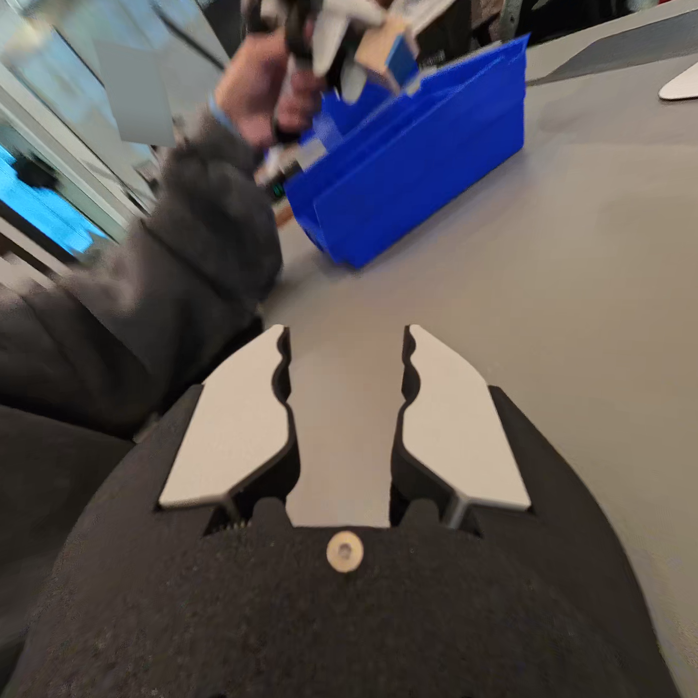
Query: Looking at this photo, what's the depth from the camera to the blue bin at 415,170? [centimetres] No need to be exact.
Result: 34
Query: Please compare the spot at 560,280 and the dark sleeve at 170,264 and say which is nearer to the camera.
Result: spot at 560,280
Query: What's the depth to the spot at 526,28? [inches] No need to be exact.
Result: 51
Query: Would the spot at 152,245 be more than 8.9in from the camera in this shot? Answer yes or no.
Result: Yes
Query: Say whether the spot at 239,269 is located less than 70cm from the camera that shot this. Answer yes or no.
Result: Yes
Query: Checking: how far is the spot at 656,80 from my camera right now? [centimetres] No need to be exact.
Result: 32
